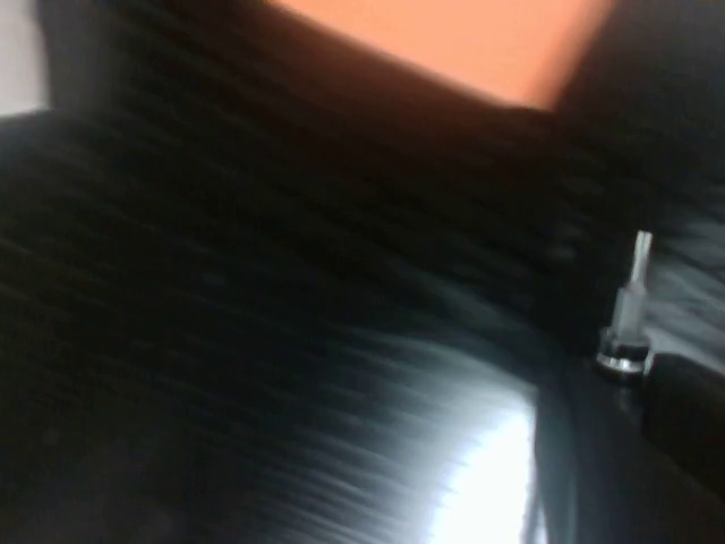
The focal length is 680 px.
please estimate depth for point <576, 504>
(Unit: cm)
7.4 cm
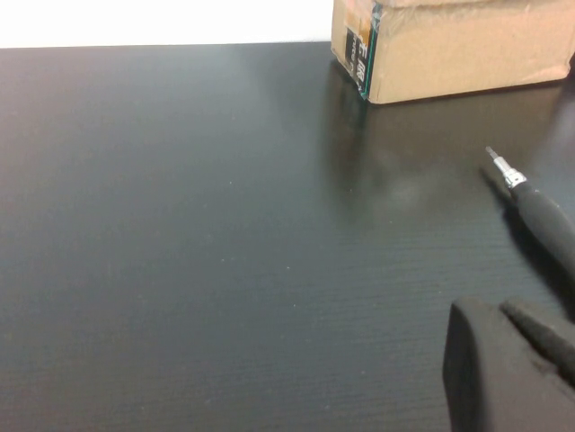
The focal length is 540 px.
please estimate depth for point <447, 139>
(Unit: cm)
42.9 cm
